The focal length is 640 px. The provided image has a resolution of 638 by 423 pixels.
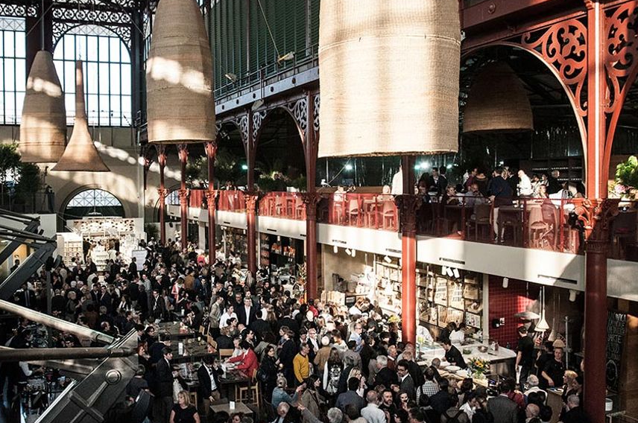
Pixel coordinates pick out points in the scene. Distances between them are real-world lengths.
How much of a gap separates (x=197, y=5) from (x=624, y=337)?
9.55 meters

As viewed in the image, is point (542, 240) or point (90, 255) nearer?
point (542, 240)

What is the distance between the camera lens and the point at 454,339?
12.4 metres

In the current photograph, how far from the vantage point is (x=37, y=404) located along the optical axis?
8.23 m

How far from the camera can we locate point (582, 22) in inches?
330

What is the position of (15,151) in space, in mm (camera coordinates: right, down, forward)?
(-12333, -2436, 25115)

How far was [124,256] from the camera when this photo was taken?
86.9 ft

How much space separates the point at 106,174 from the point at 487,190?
26.5 meters

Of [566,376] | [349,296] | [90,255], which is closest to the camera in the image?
[566,376]

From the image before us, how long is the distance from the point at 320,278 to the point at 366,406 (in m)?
10.7

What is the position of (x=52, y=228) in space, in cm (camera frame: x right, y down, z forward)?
(-1000, 63, 2330)

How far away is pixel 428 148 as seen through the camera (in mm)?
2790

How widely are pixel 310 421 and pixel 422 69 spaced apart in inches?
227

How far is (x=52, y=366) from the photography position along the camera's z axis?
2.64 metres

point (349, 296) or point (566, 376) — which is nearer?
point (566, 376)

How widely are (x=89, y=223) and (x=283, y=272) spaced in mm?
13106

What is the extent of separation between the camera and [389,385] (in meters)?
8.04

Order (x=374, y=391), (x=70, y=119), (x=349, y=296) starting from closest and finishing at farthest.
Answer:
(x=374, y=391) → (x=349, y=296) → (x=70, y=119)

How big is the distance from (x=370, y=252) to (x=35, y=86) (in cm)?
932

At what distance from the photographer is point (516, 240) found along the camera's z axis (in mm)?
9897

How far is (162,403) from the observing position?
944cm

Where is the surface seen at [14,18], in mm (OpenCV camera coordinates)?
(-15405, -9754, 31254)

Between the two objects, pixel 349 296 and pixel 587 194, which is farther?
pixel 349 296
